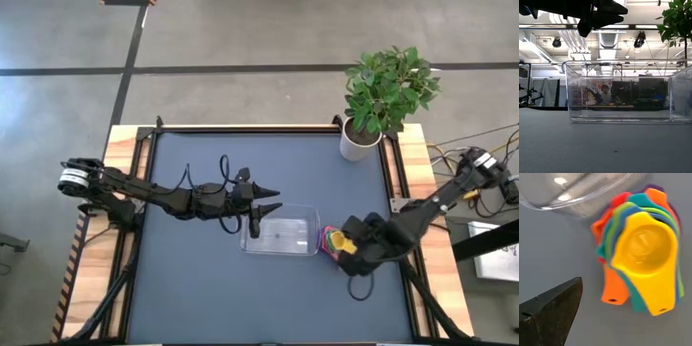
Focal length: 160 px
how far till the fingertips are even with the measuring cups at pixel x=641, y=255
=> approximately 4 cm
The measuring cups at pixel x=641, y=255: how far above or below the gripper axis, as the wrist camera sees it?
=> up 1 cm
